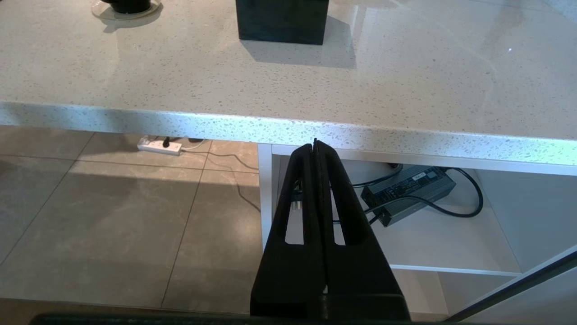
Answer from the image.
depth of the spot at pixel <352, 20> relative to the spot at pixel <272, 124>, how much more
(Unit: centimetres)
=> approx. 12.9 centimetres
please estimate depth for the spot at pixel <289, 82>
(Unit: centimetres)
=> approx. 34.3 centimetres
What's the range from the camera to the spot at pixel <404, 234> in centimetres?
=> approx. 68.2 centimetres
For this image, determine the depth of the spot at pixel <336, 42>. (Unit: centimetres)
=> approx. 40.2 centimetres
